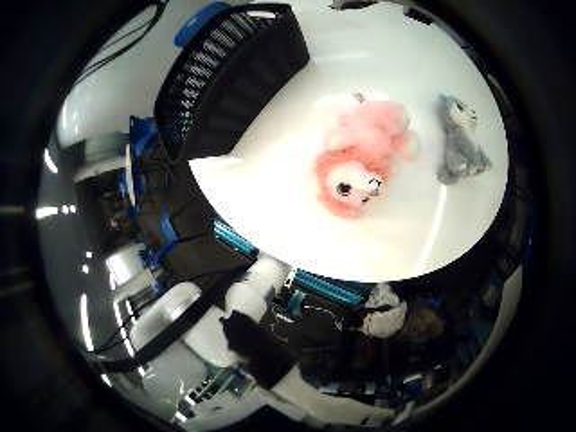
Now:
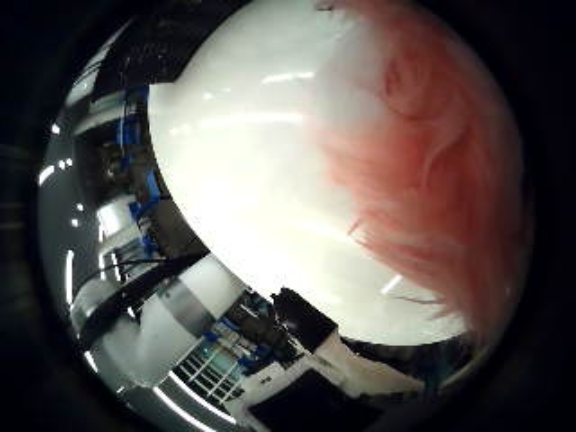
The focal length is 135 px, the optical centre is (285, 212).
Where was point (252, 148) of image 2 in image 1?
[291, 192]
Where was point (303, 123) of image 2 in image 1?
[308, 182]
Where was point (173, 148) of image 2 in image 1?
[235, 195]
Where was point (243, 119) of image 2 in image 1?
[285, 182]
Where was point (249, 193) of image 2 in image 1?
[292, 209]
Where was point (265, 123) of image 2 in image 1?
[295, 183]
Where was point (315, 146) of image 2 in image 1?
[313, 188]
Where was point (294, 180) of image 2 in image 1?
[309, 201]
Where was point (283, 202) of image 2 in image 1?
[306, 209]
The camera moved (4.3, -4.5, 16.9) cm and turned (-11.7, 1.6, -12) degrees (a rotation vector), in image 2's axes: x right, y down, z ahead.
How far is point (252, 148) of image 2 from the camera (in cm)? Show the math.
Match in image 1: (291, 192)
Lens distortion: small
Without the rotation = (291, 192) rotated by (11.7, -1.6, 12) degrees = (295, 164)
Disparity in x = 295 - 252 = 43 px
Pixels from centre = 295 - 285 = 10 px
Depth = (focal length * move right - pixels from centre * move ahead) / disparity = (135 * 4.3 - 10 * 16.9) / 43 = (580.5 - 169) / 43 = 411.5 / 43 = 9.6 cm
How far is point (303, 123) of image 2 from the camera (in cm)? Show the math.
Match in image 1: (308, 182)
Lens distortion: too large to triangulate
Estimated depth: about 7.2 cm
